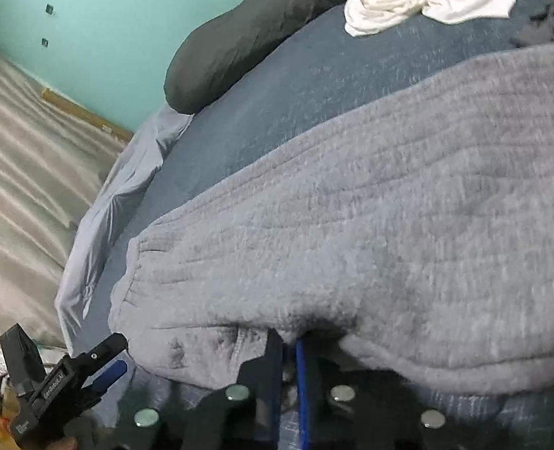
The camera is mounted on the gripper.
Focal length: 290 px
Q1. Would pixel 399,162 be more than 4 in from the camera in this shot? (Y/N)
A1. Y

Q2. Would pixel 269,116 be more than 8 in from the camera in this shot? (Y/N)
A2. Y

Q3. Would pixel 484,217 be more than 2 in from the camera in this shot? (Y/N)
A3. Y

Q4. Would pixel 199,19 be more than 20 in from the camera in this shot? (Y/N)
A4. Y

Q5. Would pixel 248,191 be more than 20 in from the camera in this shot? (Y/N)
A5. N

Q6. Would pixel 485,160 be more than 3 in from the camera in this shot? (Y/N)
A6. Y

